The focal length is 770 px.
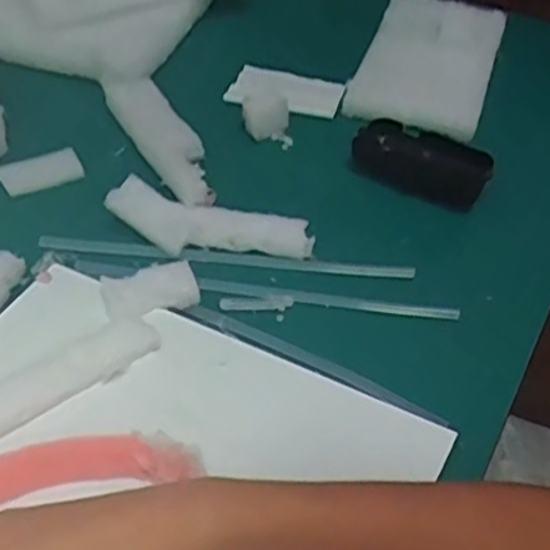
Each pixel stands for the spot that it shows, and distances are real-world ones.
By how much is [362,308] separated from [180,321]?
12.7 centimetres

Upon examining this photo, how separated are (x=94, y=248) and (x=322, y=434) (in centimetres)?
21.7

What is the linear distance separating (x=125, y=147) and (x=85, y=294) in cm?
16.6

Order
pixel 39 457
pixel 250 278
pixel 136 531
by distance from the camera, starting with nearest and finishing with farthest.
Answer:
pixel 136 531 < pixel 39 457 < pixel 250 278

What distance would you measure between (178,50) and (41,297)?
0.324 metres

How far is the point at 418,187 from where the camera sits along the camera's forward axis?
608 millimetres

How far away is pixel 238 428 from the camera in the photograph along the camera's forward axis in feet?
1.589

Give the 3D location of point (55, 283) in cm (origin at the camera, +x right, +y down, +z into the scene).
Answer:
(-14.8, 0.7, 53.8)

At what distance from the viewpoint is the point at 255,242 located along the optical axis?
22.32 inches

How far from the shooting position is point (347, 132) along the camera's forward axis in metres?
0.663

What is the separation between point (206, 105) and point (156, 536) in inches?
17.38

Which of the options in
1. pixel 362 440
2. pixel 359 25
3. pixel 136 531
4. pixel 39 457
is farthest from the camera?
pixel 359 25

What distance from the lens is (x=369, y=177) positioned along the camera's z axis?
62.4cm

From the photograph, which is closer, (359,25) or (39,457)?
(39,457)

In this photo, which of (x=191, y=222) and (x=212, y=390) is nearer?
(x=212, y=390)

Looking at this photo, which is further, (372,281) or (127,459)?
(372,281)

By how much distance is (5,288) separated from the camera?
20.93 inches

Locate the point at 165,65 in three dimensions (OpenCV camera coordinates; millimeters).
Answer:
(-98, -188, 730)

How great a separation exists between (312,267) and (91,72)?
0.288 metres

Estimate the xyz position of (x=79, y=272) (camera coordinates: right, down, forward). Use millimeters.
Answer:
(-134, 0, 548)

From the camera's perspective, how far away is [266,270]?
55.7cm

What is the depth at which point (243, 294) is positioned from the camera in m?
0.542

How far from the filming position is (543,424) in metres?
1.316
